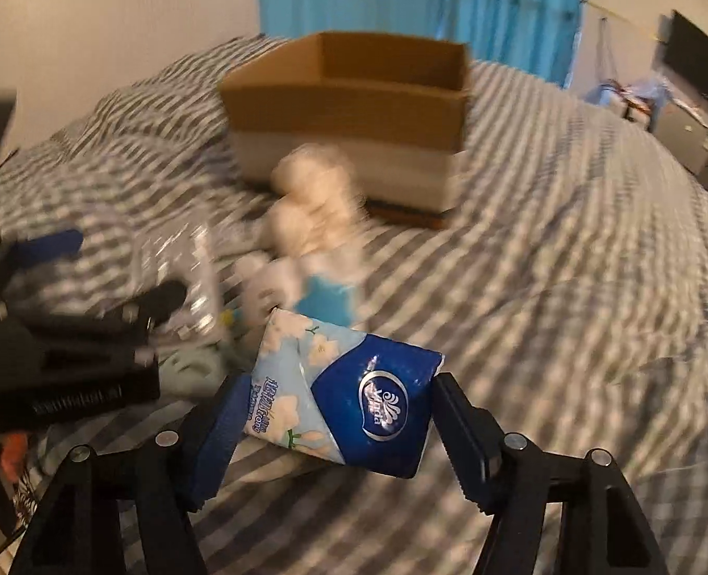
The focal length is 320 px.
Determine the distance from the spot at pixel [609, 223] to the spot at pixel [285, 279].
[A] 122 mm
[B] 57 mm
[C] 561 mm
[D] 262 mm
[D] 262 mm
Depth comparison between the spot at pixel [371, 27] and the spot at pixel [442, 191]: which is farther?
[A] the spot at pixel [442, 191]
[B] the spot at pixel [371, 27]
[B] the spot at pixel [371, 27]
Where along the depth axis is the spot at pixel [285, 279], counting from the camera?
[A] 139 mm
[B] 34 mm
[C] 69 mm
[A] 139 mm
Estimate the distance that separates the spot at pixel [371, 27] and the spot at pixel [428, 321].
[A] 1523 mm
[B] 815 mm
[A] 1523 mm
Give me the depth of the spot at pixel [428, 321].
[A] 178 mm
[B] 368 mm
[A] 178 mm
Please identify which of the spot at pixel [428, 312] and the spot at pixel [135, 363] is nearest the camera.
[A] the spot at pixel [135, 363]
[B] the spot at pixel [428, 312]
[A] the spot at pixel [135, 363]
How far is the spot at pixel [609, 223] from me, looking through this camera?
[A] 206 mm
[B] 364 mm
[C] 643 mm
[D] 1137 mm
[A] 206 mm
